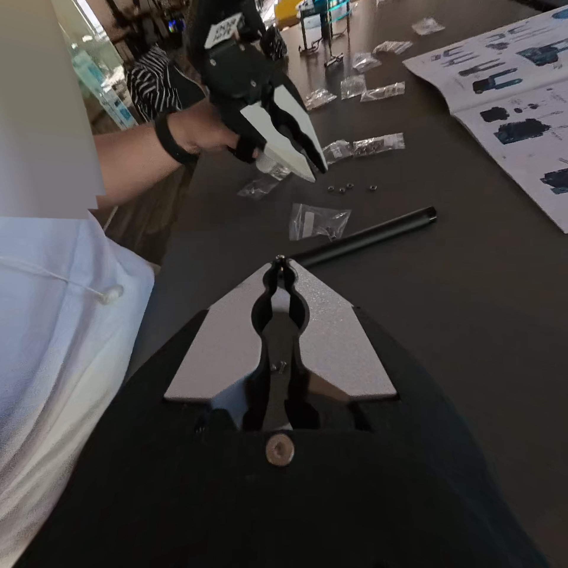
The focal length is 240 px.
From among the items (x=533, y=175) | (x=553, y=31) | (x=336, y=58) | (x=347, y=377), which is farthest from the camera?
(x=336, y=58)

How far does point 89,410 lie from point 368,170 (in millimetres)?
367

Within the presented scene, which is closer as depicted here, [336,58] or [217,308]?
[217,308]

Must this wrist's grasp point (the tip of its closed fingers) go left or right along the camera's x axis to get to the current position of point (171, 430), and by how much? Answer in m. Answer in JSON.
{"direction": "left", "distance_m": 0.025}

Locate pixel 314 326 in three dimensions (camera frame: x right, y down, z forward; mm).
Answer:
(11, 15, 87)

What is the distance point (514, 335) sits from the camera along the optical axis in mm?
159

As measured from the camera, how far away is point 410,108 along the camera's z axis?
0.331m

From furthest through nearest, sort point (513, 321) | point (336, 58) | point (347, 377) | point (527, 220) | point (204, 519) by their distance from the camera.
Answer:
point (336, 58) > point (527, 220) > point (513, 321) > point (347, 377) > point (204, 519)

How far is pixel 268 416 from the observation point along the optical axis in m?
0.172

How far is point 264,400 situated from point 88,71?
4038 mm

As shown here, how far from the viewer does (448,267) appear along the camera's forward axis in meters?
0.197

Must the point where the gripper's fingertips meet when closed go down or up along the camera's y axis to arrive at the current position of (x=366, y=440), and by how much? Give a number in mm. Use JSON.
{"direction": "down", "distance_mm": 47}

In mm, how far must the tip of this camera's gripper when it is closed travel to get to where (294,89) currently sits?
234

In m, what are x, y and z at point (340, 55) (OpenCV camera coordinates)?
(0.115, -0.465, 0.485)

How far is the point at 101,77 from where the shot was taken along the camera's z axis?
9.096 feet

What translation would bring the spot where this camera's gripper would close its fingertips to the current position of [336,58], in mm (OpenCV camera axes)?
(108, -443, 328)

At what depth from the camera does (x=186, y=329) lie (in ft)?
0.284

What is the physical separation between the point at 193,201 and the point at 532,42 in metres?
0.512

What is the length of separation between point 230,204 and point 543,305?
1.056ft

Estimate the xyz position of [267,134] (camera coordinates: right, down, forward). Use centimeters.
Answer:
(-1.7, -15.6, 24.8)

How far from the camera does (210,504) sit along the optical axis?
0.043m

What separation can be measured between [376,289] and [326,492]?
177mm

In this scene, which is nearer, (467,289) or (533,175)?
(467,289)

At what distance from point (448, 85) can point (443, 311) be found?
0.330 metres

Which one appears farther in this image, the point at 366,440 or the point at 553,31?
the point at 553,31

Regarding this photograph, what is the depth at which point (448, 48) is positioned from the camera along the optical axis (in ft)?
1.283

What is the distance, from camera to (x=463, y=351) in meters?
0.162
